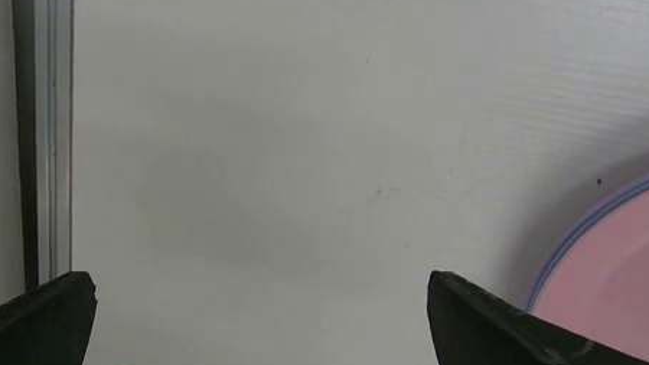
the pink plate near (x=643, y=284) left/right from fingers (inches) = right 7.3
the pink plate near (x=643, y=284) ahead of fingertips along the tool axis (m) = 0.066
